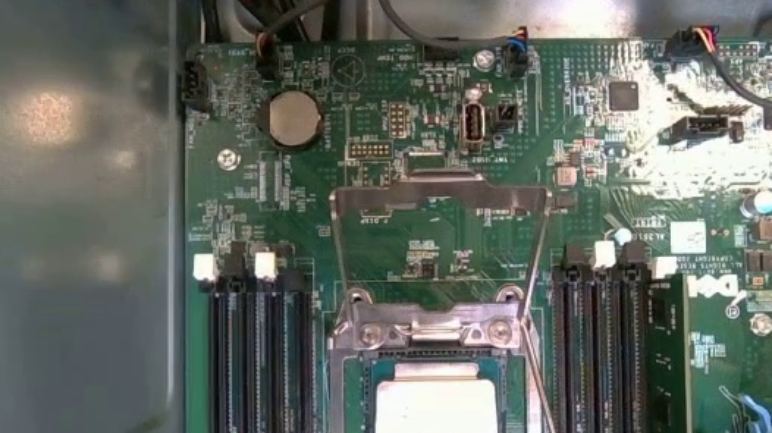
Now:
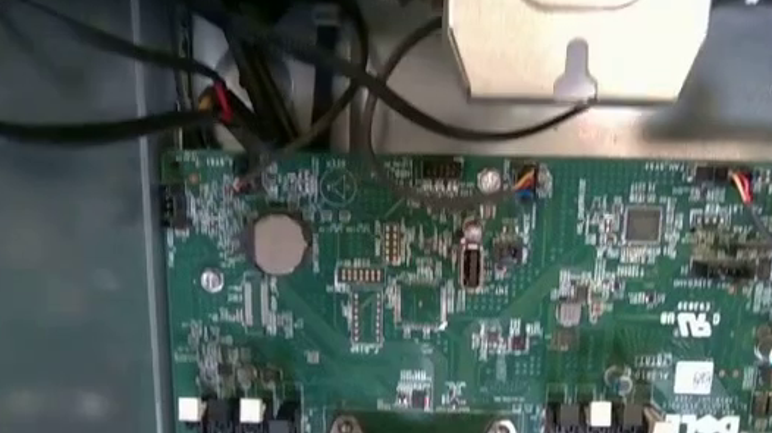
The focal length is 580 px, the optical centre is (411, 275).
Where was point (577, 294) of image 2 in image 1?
[571, 160]
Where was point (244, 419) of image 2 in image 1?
[258, 274]
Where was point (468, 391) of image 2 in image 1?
[476, 258]
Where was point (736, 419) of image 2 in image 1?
[733, 277]
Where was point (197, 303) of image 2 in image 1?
[213, 182]
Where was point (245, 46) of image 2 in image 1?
out of view
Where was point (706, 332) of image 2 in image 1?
[694, 193]
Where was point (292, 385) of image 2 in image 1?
[304, 260]
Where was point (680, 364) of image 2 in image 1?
[673, 225]
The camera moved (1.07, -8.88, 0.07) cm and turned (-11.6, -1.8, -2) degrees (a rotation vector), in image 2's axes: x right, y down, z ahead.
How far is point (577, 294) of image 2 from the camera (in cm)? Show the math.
Same point in image 1: (571, 160)
Lens distortion: small
With the camera's turn undone = (571, 160) rotated by (11.6, 1.8, 2) degrees = (608, 36)
Disparity in y = 36 − 294 = -258 px
Pixels from centre = 36 − 275 = -239 px
Depth = (focal length × move down − pixels from centre × move ahead) ÷ disparity = (580 × (-8.88) − (-239) × 0.07) ÷ (-258) = (-5150.4 − (-16.73)) ÷ (-258) = -5133.67 ÷ (-258) = 19.9 cm
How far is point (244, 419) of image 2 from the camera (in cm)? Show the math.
Same point in image 1: (258, 274)
Lens distortion: small
With the camera's turn undone = (258, 274) rotated by (11.6, 1.8, 2) degrees = (276, 150)
Disparity in y = 150 − 419 = -269 px
Pixels from centre = 150 − 275 = -125 px
Depth = (focal length × move down − pixels from centre × move ahead) ÷ disparity = (580 × (-8.88) − (-125) × 0.07) ÷ (-269) = (-5150.4 − (-8.75)) ÷ (-269) = -5141.65 ÷ (-269) = 19.1 cm
